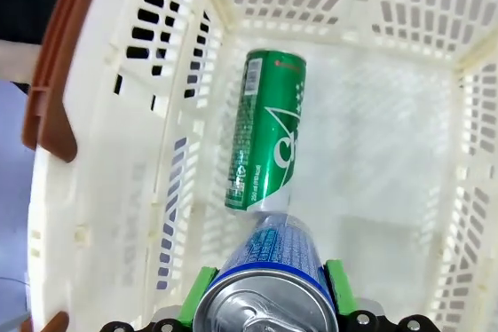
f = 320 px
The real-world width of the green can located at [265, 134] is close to 5.0cm.
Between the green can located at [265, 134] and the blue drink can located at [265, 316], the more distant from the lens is the green can.
